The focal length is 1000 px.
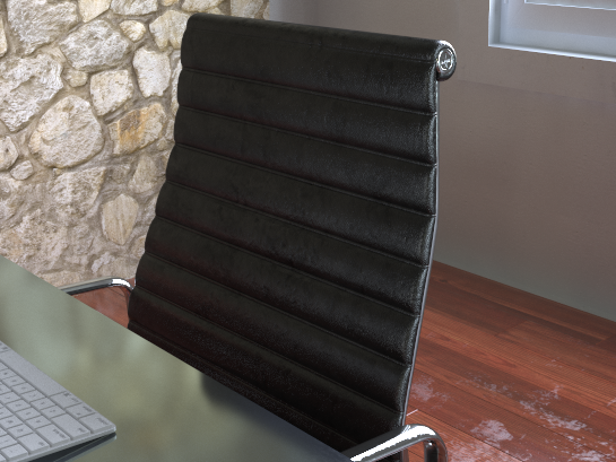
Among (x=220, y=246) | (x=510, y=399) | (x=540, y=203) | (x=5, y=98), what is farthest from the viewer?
(x=540, y=203)

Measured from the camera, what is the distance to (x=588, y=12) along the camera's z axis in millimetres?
2739

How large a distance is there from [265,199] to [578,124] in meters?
1.77

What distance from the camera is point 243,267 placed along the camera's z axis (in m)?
1.22

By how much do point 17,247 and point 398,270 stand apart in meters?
2.00

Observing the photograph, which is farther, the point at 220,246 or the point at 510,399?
the point at 510,399

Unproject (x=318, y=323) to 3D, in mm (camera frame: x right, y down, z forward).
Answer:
(11, 104, 1128)

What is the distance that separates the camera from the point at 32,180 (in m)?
2.82

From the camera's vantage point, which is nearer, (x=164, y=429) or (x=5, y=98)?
(x=164, y=429)

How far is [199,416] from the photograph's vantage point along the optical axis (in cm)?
90

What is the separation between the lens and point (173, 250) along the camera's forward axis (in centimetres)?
132

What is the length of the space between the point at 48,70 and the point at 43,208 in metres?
0.40

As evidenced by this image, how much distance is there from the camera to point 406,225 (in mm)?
1051

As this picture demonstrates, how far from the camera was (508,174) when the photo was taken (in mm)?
2994

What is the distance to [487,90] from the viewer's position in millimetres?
2971

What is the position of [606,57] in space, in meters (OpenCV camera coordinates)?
(0.79, -0.46, 2.71)

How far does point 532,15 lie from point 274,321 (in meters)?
1.96

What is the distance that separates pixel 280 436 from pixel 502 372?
1730mm

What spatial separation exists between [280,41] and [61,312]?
40 cm

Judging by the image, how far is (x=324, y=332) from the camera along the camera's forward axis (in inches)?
44.2

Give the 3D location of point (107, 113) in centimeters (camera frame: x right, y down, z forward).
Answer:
(-60, -35, 294)

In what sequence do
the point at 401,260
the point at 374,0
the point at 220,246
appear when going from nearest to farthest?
1. the point at 401,260
2. the point at 220,246
3. the point at 374,0

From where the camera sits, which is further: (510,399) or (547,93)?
(547,93)
